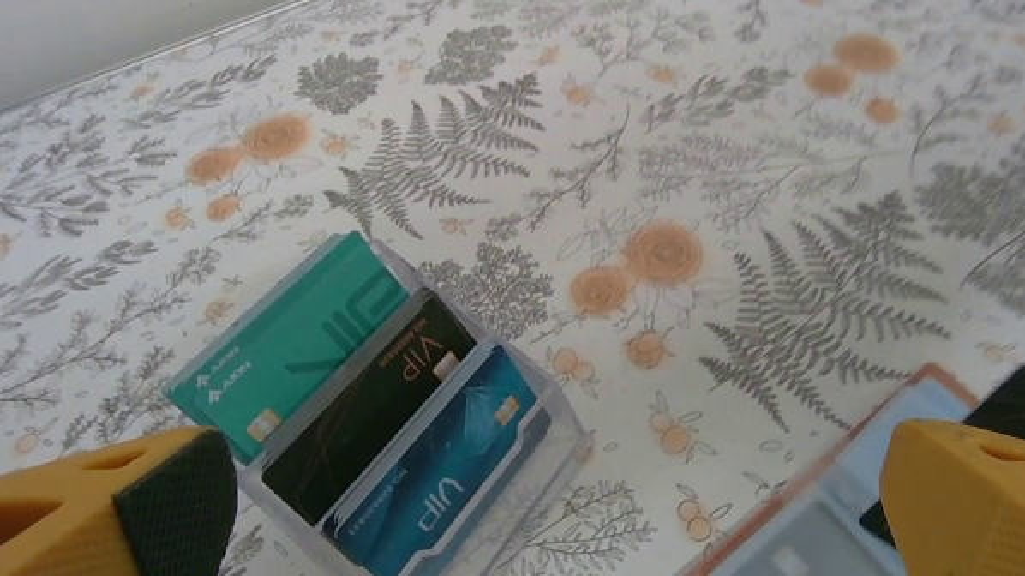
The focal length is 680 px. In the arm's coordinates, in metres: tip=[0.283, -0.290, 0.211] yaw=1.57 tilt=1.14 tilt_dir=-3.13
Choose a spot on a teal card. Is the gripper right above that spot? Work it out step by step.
Teal card: at (292, 342)
Where the gripper would land: below the image
Gap right in the image ≈ -0.106 m
Gap up in the image ≈ 0.096 m
Image right, in the arm's axes = (cos(yaw), sin(yaw)) = (cos(1.57), sin(1.57)) = (0.001, 1.000)
Image up, in the arm's axes = (-sin(yaw), cos(yaw)) = (-1.000, 0.001)
Move = gap right × image right + gap up × image up = -0.106 × (0.001, 1.000) + 0.096 × (-1.000, 0.001) = (-0.096, -0.106) m
Target = tip + move = (0.283, -0.290) + (-0.096, -0.106) = (0.187, -0.396) m
Length of the move = √((-0.096)² + (-0.106)²) = 0.143 m
Lined up (within 0.02 m)? 0.143 ≥ 0.02, so no
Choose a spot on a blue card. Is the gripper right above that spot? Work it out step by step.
Blue card: at (437, 474)
Where the gripper would land: below the image
Gap right in the image ≈ -0.049 m
Gap up in the image ≈ 0.054 m
Image right, in the arm's axes = (cos(yaw), sin(yaw)) = (cos(1.57), sin(1.57)) = (0.001, 1.000)
Image up, in the arm's axes = (-sin(yaw), cos(yaw)) = (-1.000, 0.001)
Move = gap right × image right + gap up × image up = -0.049 × (0.001, 1.000) + 0.054 × (-1.000, 0.001) = (-0.054, -0.049) m
Target = tip + move = (0.283, -0.290) + (-0.054, -0.049) = (0.229, -0.339) m
Length of the move = √((-0.054)² + (-0.049)²) = 0.073 m
Lined up (within 0.02 m)? 0.073 ≥ 0.02, so no
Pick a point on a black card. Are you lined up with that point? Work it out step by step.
Black card: at (369, 403)
Where the gripper would land: below the image
Gap right in the image ≈ -0.075 m
Gap up in the image ≈ 0.076 m
Image right, in the arm's axes = (cos(yaw), sin(yaw)) = (cos(1.57), sin(1.57)) = (0.001, 1.000)
Image up, in the arm's axes = (-sin(yaw), cos(yaw)) = (-1.000, 0.001)
Move = gap right × image right + gap up × image up = -0.075 × (0.001, 1.000) + 0.076 × (-1.000, 0.001) = (-0.076, -0.075) m
Target = tip + move = (0.283, -0.290) + (-0.076, -0.075) = (0.207, -0.365) m
Length of the move = √((-0.076)² + (-0.075)²) = 0.107 m
Lined up (within 0.02 m)? 0.107 ≥ 0.02, so no
